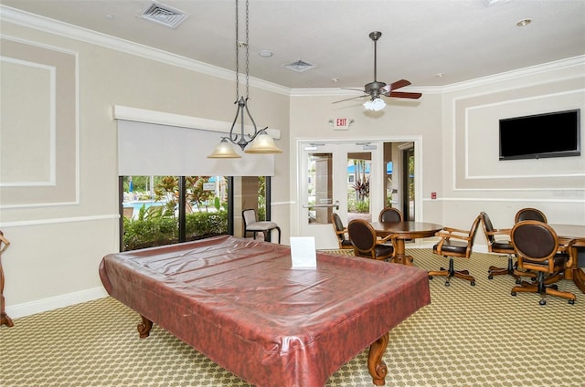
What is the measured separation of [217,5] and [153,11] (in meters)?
0.69

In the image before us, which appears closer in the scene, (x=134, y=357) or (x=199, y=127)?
(x=134, y=357)

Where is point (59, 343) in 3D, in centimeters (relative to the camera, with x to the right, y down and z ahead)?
(-200, 129, 287)

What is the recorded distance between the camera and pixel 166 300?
1.80 meters

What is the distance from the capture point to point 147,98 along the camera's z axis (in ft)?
14.4

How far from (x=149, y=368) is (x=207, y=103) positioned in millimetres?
3714

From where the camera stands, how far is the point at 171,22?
146 inches

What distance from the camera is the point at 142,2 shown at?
3.31 m

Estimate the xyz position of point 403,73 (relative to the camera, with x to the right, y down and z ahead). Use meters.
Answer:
(1.81, -1.96, 5.43)

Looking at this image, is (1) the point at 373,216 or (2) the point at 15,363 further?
(1) the point at 373,216

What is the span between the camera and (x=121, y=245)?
4246 millimetres

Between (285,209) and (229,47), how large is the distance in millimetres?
3027

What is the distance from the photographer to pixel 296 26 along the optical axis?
383cm

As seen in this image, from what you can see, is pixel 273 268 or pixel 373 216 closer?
pixel 273 268

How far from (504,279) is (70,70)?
6.01m

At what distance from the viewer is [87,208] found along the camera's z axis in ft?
12.8

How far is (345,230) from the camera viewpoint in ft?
16.1

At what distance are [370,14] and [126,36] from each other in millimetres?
2883

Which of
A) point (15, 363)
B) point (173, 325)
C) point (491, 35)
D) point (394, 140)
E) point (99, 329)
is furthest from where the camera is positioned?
point (394, 140)

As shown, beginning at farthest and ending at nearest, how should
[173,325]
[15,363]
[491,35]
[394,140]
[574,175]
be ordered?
[394,140] → [574,175] → [491,35] → [15,363] → [173,325]

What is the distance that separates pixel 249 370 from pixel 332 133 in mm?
5445

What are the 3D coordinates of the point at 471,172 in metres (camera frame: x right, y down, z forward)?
(3.26, -0.39, 6.08)

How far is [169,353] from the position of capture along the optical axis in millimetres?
2664
